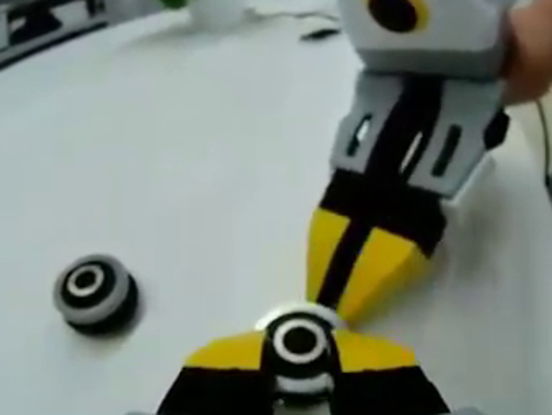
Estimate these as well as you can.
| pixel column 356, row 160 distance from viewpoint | 16.0 centimeters |
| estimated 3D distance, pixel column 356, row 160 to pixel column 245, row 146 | 13.8 centimeters |
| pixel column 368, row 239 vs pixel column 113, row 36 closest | Pixel column 368, row 239 |
